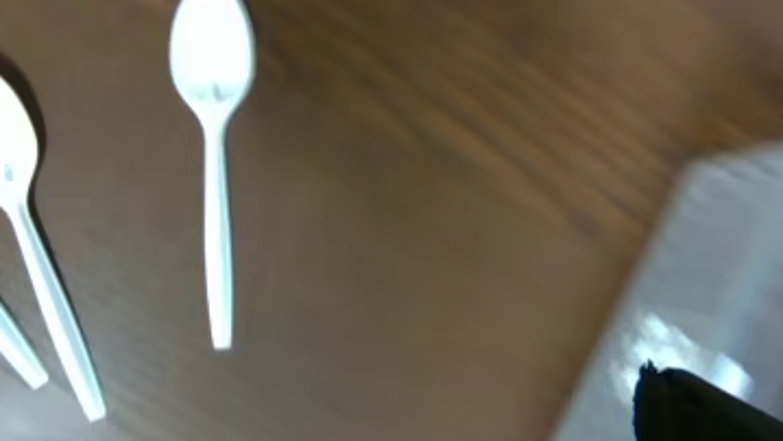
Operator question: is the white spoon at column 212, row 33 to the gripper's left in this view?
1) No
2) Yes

2)

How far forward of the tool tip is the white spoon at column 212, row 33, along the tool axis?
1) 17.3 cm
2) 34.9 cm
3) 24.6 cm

3)

